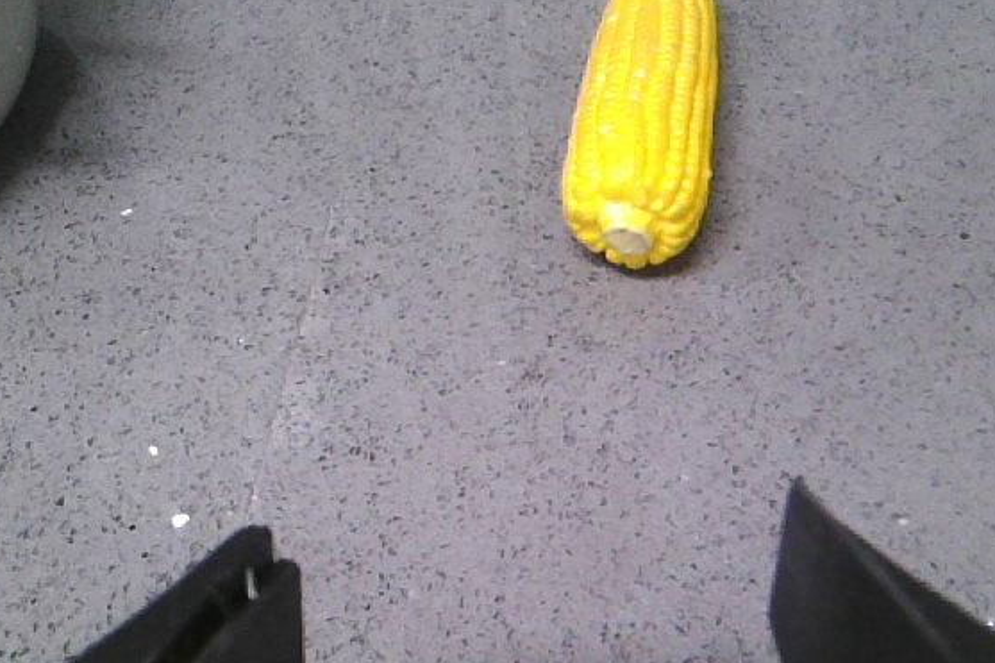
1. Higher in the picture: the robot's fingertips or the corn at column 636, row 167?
the corn at column 636, row 167
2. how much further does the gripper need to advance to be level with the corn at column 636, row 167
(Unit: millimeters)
~193 mm
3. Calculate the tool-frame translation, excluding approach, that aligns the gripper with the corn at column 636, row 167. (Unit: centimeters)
right 3.6 cm / up 2.3 cm
